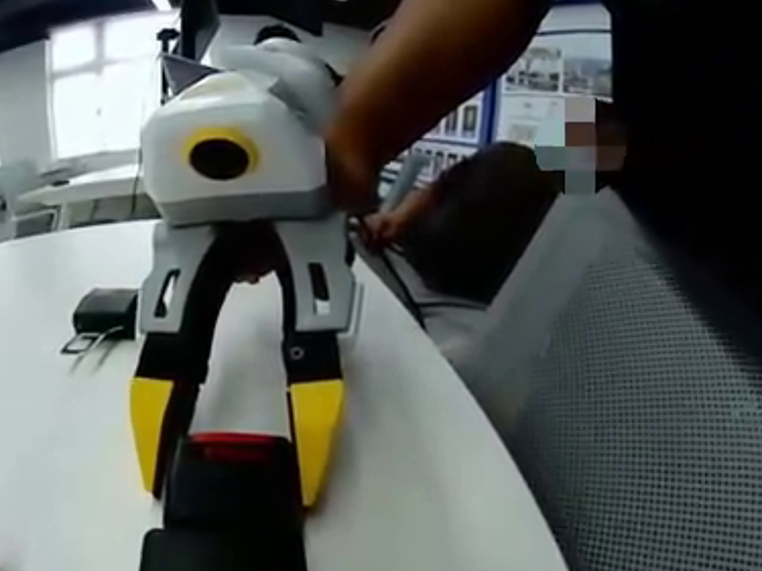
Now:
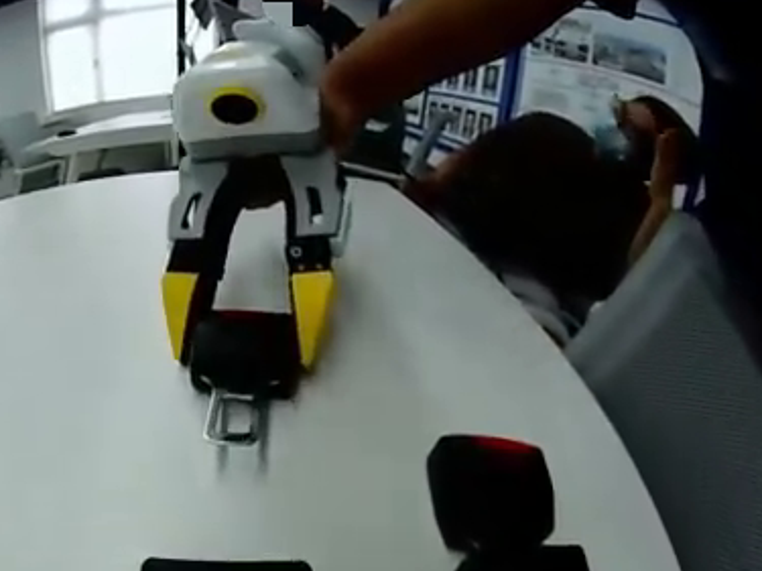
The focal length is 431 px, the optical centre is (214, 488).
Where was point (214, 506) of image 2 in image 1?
[1, 494]
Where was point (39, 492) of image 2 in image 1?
out of view
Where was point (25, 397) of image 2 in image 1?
out of view
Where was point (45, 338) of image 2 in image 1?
out of view
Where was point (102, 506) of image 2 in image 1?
out of view
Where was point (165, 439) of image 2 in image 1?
out of view
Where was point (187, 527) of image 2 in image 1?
out of view
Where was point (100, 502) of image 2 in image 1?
out of view
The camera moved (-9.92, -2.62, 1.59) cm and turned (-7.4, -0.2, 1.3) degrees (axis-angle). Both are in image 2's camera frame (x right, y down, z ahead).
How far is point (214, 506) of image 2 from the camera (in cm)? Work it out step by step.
In image 1: (1, 494)
Lens distortion: too large to triangulate
Depth ~ 16.8 cm
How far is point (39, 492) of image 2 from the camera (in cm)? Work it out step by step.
In image 1: out of view, so can't triangulate
Depth ~ 17.5 cm
